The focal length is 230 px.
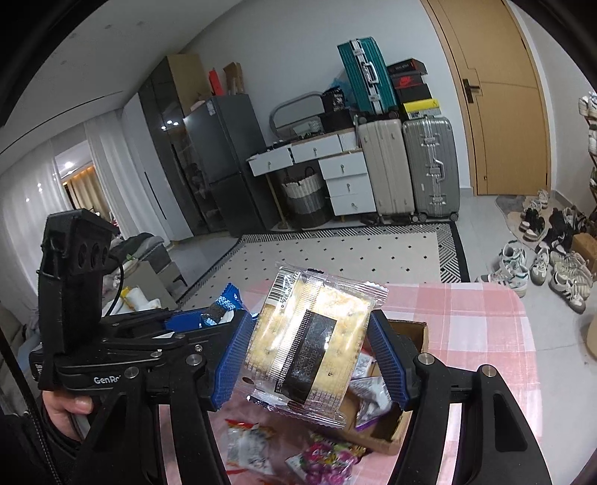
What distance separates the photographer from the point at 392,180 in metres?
1.740

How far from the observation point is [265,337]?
0.111 m

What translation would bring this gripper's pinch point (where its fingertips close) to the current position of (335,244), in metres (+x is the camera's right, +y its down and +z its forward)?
(0.229, -0.152, 1.824)

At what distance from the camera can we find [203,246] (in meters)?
3.077

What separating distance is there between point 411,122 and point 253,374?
6.217 feet

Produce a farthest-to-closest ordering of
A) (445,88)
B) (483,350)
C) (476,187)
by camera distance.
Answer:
1. (476,187)
2. (445,88)
3. (483,350)

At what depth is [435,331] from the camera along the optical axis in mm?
389

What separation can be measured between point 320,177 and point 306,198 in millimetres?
254

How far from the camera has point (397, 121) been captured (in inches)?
57.33

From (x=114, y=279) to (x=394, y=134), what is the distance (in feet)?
7.764

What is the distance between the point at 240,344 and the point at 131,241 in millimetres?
2405

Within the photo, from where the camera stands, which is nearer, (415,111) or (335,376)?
(335,376)

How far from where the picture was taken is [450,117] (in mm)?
1575

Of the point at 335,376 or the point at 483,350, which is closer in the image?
the point at 335,376

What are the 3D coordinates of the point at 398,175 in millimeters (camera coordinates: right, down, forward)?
(734, -680, 1694)

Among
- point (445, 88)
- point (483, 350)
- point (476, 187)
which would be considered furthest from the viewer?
point (476, 187)

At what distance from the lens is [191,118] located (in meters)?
2.051

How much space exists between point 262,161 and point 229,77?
1355 mm

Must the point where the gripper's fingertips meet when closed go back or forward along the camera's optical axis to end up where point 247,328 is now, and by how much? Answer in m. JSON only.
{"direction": "back", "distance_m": 0.025}

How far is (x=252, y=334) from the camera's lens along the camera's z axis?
0.111 metres

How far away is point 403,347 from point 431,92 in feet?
7.933

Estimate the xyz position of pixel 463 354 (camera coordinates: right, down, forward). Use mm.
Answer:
(281, 175, 321)

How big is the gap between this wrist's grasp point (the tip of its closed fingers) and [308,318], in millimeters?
16

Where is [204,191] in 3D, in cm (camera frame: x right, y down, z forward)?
(-141.5, -91.0, 280.1)

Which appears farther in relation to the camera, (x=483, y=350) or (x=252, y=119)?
(x=252, y=119)

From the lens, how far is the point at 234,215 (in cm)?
269.0

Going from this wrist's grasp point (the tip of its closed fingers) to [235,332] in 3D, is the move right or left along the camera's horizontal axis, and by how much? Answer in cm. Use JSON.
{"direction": "left", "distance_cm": 3.2}
